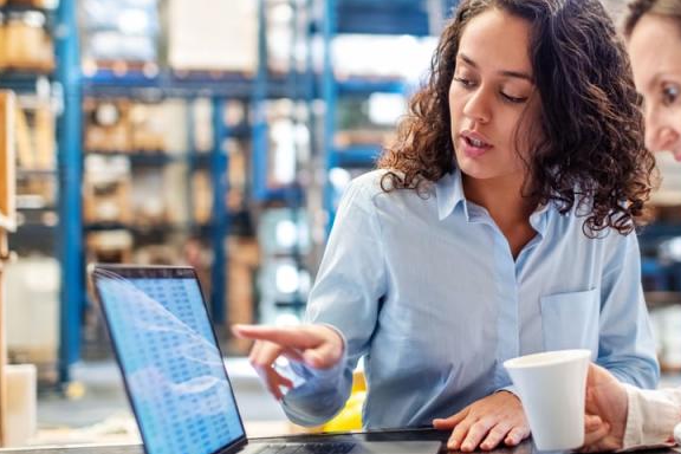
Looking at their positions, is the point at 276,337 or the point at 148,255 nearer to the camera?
the point at 276,337

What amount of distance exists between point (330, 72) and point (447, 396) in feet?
15.1

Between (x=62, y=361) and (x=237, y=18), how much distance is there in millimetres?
3206

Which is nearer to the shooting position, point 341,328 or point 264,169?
point 341,328

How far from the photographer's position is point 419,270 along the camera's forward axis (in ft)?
6.10

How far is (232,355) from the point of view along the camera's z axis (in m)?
9.45

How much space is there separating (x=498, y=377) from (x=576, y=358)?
0.62 metres

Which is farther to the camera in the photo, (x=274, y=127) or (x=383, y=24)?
(x=274, y=127)

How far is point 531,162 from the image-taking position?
1.92 m

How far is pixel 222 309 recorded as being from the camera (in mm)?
11737

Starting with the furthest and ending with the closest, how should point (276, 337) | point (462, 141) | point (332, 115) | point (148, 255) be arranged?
point (148, 255) > point (332, 115) > point (462, 141) > point (276, 337)

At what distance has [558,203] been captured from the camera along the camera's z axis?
1.95 meters

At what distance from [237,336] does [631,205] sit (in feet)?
3.39

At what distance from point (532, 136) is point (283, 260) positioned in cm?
851

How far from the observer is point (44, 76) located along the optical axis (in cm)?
763

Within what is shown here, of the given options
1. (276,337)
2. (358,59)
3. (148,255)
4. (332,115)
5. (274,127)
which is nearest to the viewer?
(276,337)

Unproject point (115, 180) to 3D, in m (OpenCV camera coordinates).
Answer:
(-2.59, -0.54, 11.11)

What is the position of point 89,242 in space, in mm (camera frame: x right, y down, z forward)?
(-2962, 186, 11440)

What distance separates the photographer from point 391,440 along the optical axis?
5.13ft

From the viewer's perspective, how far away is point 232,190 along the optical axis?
1175cm

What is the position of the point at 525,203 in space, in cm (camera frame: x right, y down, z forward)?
(39, -5, 198)

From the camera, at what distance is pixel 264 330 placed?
1.34 meters

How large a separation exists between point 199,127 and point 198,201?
3.28 feet
